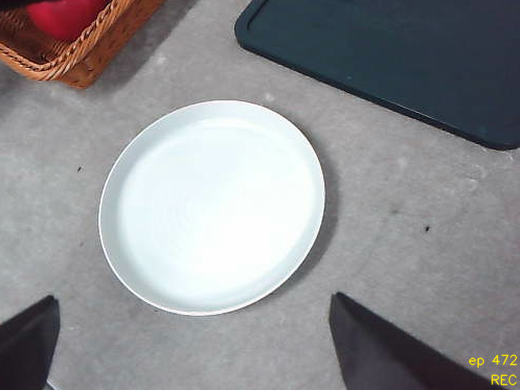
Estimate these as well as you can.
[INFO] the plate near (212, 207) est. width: 186mm
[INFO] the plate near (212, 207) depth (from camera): 386mm
